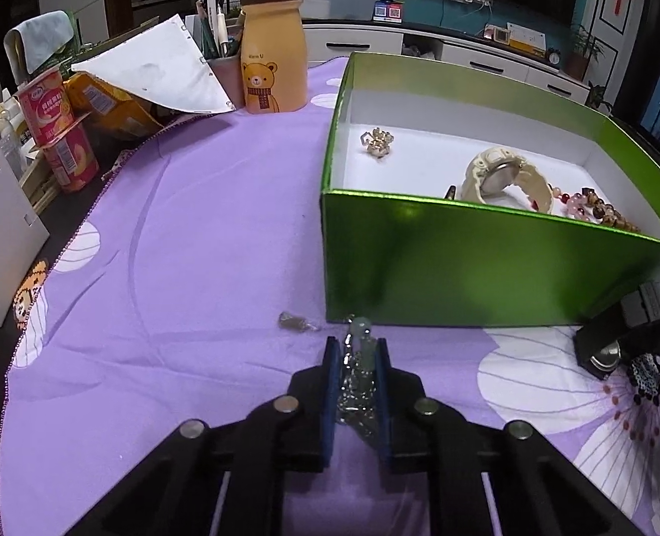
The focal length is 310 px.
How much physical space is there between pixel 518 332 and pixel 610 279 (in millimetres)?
56

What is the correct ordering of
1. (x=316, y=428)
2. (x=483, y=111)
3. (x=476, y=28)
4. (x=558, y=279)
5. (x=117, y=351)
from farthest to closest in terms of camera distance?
(x=476, y=28) → (x=483, y=111) → (x=117, y=351) → (x=558, y=279) → (x=316, y=428)

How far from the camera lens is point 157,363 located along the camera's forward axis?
0.12 meters

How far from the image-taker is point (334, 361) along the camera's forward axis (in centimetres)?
10.4

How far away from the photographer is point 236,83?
0.27 m

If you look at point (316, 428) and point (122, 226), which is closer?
point (316, 428)

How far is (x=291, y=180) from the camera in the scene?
0.21m

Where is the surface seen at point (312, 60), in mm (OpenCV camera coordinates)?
(-119, -1160, 1431)

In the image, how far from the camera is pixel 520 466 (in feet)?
0.16

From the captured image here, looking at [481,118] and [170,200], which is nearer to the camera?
[170,200]

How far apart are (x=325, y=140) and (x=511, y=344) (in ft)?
0.68

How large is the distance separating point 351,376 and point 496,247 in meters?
0.07

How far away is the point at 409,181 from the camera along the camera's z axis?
0.21 m

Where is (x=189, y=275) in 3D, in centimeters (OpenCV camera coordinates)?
(-7.7, 0.4, 15.6)

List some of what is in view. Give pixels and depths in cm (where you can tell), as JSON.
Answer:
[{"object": "silvery green-bead chain", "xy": [358, 377]}, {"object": "small grey charm", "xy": [292, 322], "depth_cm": 13.9}, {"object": "green box", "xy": [455, 262], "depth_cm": 9.9}, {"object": "yellow bear bottle", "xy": [272, 53], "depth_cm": 23.6}]

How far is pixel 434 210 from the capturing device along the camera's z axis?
83 mm

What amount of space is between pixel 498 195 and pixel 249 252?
0.18 metres

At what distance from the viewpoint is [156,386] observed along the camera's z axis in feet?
0.38
